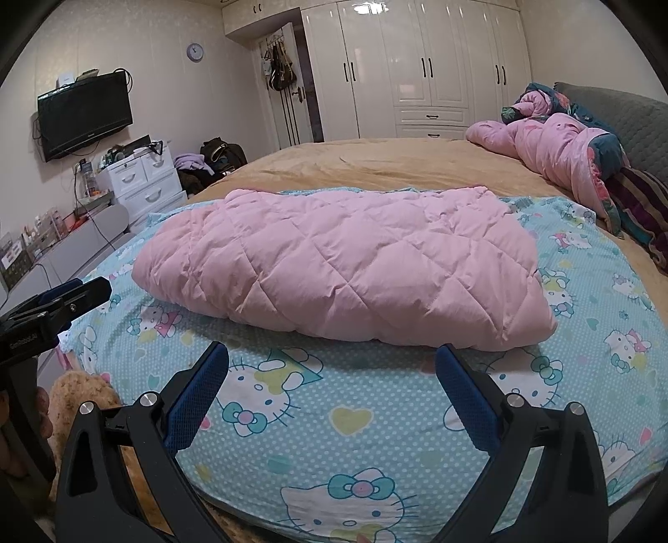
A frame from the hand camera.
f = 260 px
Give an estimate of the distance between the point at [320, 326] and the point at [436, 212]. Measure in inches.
8 in
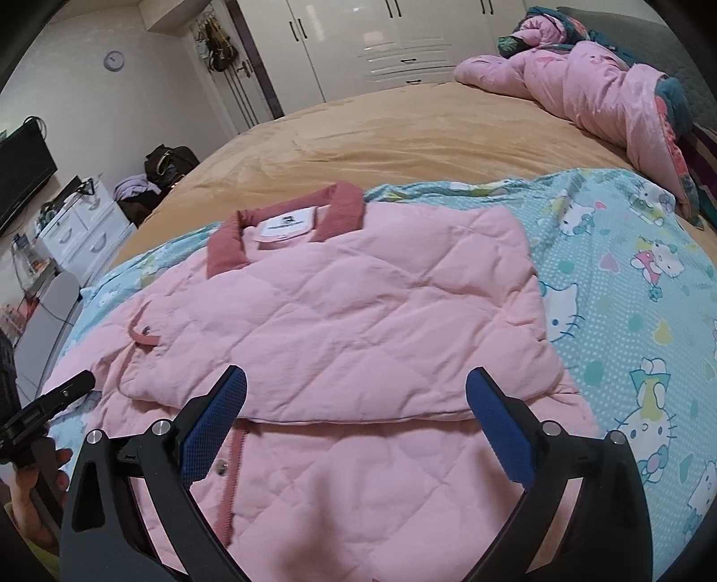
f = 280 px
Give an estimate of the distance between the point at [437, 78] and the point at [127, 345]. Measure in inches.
103 in
